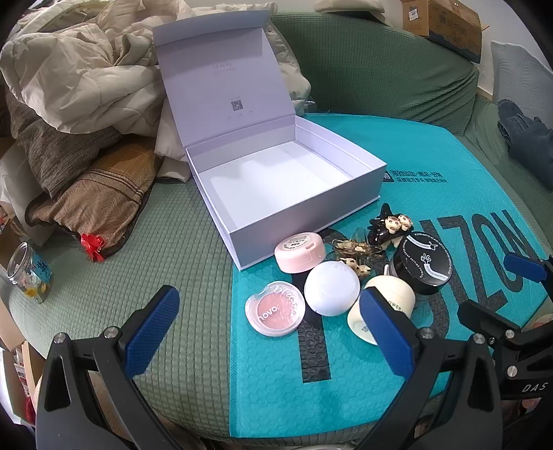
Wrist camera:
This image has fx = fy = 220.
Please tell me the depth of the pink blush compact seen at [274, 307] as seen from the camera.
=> 187 millimetres
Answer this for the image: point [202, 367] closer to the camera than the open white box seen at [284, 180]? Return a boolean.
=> true
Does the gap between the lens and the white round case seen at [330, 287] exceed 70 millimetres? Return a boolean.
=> true
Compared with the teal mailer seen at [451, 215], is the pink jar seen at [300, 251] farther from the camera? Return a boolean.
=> false
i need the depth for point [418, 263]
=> 163 millimetres
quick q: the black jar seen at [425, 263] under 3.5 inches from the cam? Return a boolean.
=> false
